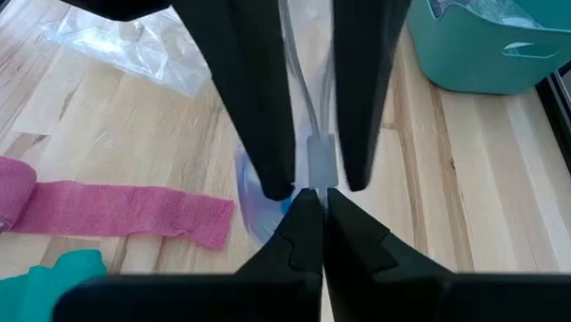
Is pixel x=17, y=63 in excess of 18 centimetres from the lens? yes
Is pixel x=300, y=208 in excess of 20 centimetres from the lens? no
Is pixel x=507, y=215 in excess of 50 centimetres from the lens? no
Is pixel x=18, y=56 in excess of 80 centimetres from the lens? no
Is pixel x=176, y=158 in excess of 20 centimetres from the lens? yes
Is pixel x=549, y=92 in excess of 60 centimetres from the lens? no
